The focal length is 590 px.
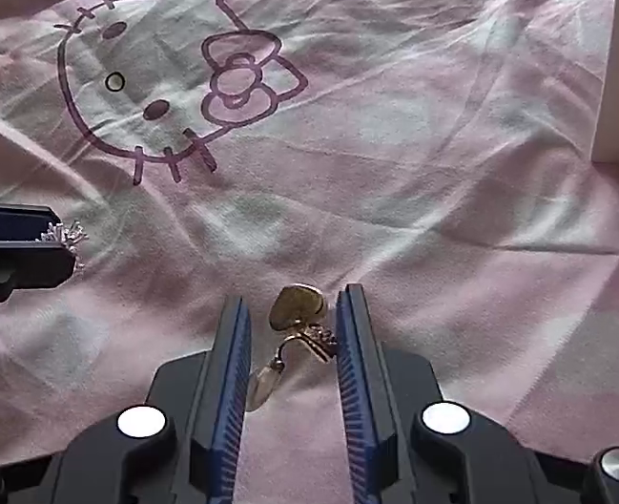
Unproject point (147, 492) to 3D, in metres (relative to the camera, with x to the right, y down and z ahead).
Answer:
(-0.021, 0.033, 0.072)

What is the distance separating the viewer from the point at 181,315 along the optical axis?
0.773ft

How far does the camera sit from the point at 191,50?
320 mm

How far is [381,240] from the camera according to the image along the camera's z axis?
9.87 inches

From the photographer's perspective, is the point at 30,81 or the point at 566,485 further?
the point at 30,81

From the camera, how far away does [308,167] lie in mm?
276

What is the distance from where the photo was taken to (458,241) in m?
0.246

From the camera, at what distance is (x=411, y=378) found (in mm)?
97

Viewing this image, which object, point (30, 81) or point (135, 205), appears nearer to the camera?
point (135, 205)

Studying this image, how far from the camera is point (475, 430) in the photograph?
8.0cm

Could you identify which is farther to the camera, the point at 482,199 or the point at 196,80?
the point at 196,80

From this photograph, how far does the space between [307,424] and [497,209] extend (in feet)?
0.416

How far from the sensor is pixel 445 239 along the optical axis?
9.76 inches

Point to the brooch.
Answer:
[63, 236]

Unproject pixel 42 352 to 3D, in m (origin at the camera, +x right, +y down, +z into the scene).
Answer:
(-0.108, 0.044, 0.220)

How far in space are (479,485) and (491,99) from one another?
10.22 inches

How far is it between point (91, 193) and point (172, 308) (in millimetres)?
79

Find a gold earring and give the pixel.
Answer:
(297, 322)

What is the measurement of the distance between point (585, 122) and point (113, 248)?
0.804 ft
